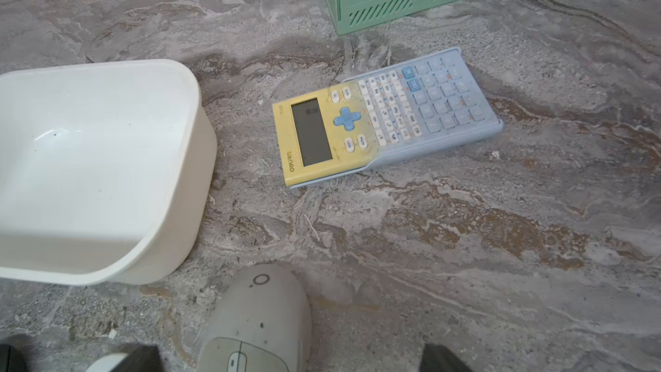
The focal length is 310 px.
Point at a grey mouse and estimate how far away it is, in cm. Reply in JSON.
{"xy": [256, 341], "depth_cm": 17.5}
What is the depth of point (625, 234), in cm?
19.5
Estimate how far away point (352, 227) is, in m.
0.231
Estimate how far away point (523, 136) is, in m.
0.234
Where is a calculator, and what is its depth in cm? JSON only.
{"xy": [413, 109], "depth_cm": 24.4}
